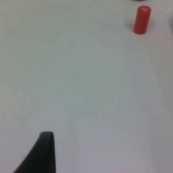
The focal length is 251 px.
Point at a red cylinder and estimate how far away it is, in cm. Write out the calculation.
Position in the image: (141, 19)
Edge pixels: (139, 34), (145, 5)
Size in the image = √((145 - 139)² + (34 - 5)²) = 30 px
Actual size ≈ 6.7 cm
Depth = focal length × actual size / size in the image = 251 × 6.7 / 30 = 56.1 cm
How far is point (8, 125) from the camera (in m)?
0.455
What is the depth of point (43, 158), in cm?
12.2
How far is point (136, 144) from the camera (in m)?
0.416
